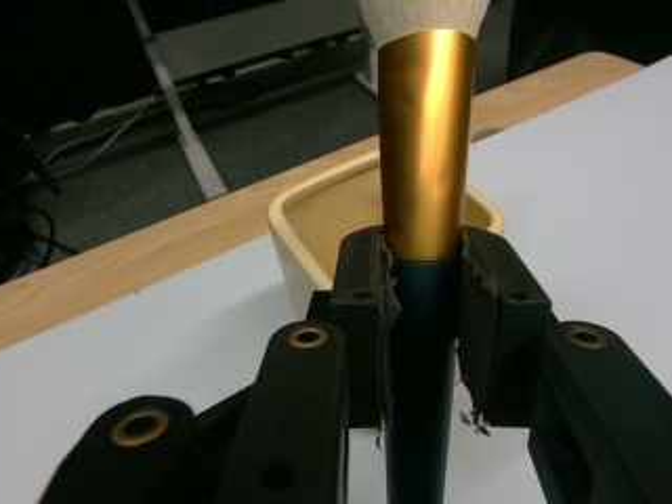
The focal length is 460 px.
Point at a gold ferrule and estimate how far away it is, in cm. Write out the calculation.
Pixel: (425, 61)
Edge pixels: (426, 32), (426, 259)
Apparent span = 259 - 32 = 227 px
True span ~ 4.2 cm
Depth = focal length * true span / apparent span = 460 * 4.2 / 227 = 8.5 cm
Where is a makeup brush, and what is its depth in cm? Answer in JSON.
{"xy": [423, 30], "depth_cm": 8.2}
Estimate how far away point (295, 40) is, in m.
1.62
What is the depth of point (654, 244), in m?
0.32
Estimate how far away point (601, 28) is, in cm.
122.8
